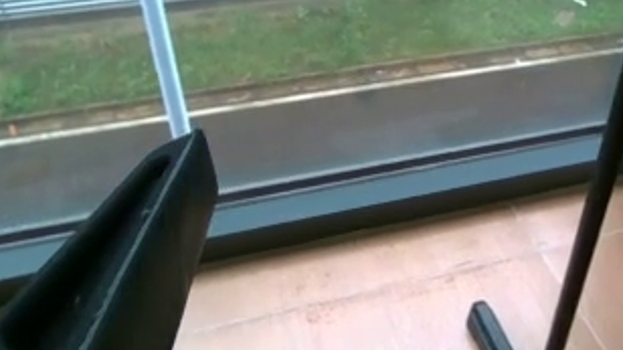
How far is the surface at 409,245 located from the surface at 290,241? Approximately 0.080 m.
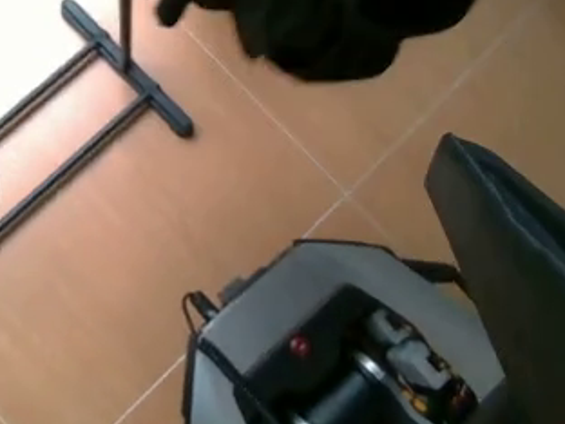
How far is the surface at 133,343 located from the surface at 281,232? Approximately 0.386 m.
